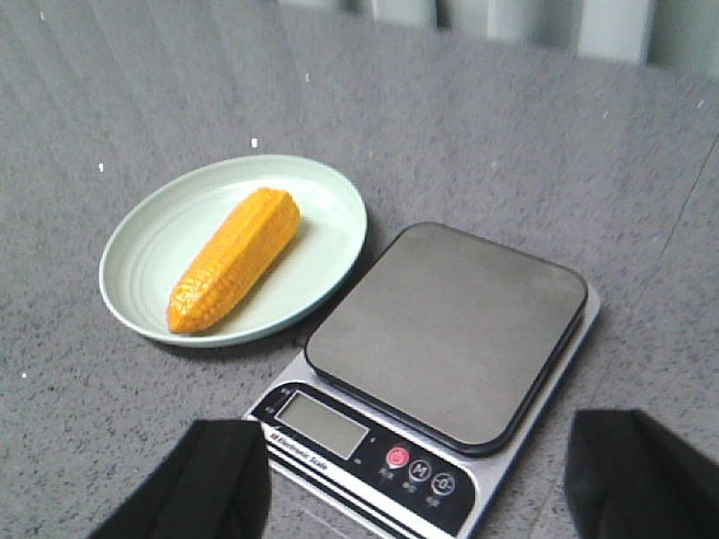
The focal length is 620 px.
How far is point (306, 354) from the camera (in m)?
0.38
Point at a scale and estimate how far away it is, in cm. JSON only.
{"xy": [404, 409], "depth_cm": 35.1}
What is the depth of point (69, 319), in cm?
46.3
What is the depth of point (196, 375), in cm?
41.9
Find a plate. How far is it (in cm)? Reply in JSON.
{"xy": [150, 248], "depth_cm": 50.4}
